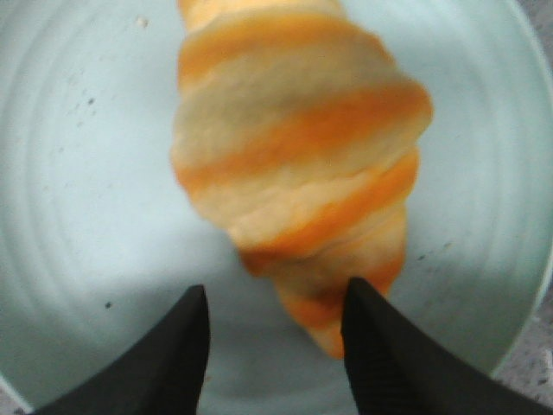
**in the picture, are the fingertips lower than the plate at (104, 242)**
Yes

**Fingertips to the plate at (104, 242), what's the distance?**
About 0.067 m

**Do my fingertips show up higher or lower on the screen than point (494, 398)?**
Higher

